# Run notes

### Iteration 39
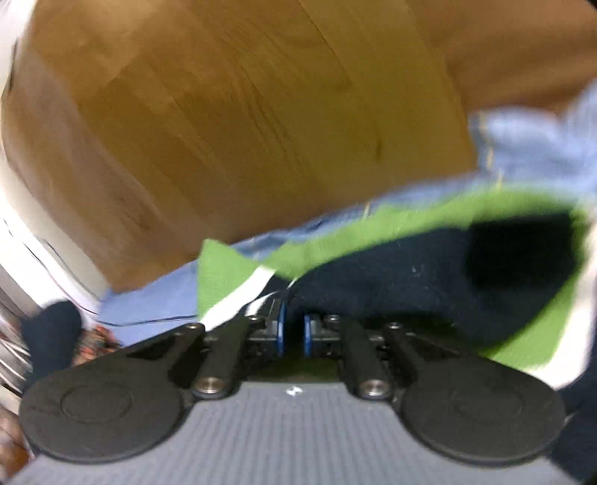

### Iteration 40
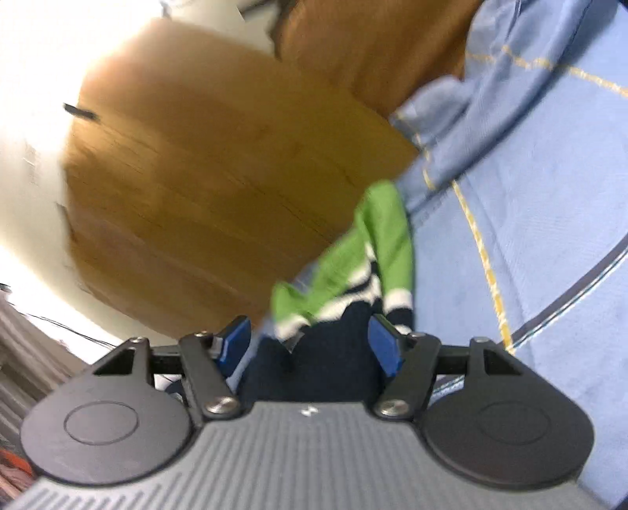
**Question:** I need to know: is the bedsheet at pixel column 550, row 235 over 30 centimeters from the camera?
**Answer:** no

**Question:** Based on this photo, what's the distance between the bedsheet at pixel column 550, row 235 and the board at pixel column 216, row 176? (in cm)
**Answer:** about 42.2 centimeters

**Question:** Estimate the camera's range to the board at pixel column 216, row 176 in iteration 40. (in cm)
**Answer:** about 42.4 centimeters

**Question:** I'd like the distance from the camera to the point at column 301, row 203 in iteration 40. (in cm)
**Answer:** about 43.4 centimeters

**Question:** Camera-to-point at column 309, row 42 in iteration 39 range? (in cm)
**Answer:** about 22.7 centimeters

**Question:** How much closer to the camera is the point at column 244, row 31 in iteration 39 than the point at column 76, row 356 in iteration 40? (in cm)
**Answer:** 47.6 centimeters

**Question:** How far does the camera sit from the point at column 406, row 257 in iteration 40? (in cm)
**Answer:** about 22.1 centimeters

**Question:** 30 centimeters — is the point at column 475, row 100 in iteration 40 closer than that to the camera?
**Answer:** yes

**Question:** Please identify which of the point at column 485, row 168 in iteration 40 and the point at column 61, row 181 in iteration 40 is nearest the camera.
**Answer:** the point at column 485, row 168 in iteration 40

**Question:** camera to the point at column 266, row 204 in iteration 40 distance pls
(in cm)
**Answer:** about 44.4 centimeters

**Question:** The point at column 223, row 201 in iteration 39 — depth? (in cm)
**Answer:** about 38.6 centimeters

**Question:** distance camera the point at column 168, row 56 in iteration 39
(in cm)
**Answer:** about 25.5 centimeters

